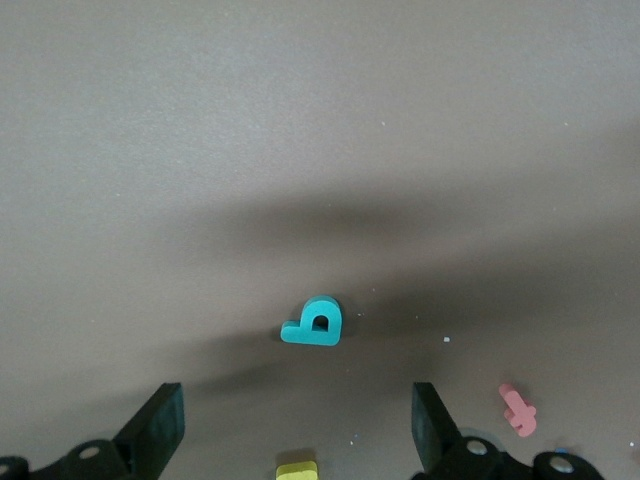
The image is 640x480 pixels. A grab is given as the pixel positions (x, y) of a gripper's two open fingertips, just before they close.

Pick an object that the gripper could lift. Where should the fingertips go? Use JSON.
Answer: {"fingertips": [[288, 373], [340, 264]]}

